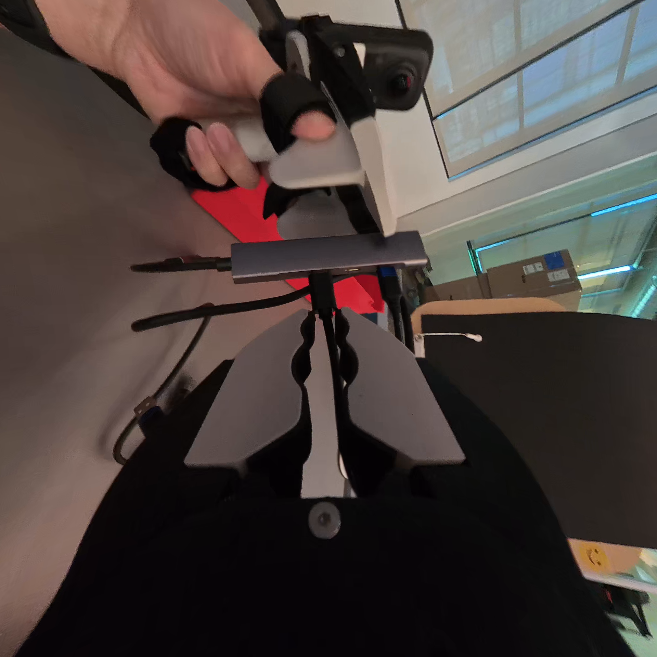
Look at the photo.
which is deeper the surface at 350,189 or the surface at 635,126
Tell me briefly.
Probably the surface at 635,126.
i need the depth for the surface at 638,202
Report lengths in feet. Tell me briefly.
Somewhere near 10.6 ft.
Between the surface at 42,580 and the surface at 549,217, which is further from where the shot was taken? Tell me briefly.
Farther: the surface at 549,217
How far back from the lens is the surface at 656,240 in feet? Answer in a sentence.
I'd say 11.6 ft.
